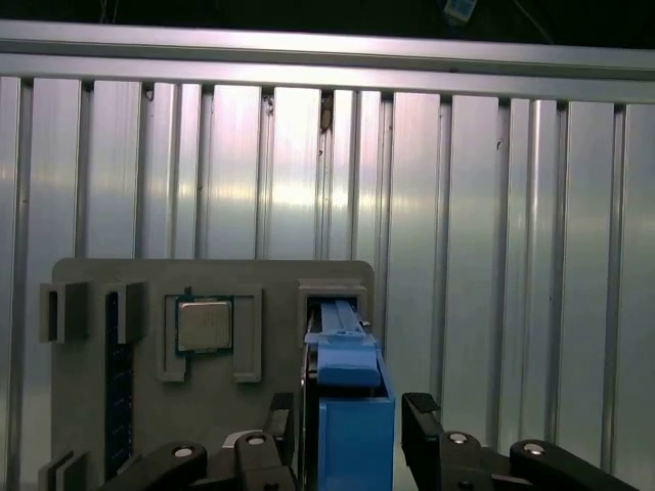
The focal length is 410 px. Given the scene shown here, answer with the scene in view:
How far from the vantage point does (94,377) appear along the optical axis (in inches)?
10.27

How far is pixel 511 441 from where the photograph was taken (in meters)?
0.274

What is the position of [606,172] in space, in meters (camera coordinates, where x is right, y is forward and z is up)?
(0.193, 0.276, 0.054)

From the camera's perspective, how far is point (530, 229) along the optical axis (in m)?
0.277

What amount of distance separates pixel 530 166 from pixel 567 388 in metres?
0.154

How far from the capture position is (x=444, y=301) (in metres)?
0.275

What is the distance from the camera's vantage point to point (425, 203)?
274 mm

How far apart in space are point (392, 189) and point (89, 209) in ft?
0.667

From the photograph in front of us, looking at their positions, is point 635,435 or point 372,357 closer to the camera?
point 372,357

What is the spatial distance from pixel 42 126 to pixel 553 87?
34.4cm

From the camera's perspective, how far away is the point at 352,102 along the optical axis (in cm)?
27.2

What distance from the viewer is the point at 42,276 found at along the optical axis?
26.8 centimetres

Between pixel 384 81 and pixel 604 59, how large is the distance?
5.90 inches

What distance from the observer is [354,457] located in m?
0.110

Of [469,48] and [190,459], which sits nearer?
[190,459]

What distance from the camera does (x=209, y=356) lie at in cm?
26.0

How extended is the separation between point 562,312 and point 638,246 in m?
0.070

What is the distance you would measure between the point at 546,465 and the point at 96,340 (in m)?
0.259

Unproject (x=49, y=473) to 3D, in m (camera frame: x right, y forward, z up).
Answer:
(-0.165, 0.240, -0.133)

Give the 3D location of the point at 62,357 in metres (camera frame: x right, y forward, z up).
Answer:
(-0.170, 0.261, -0.070)
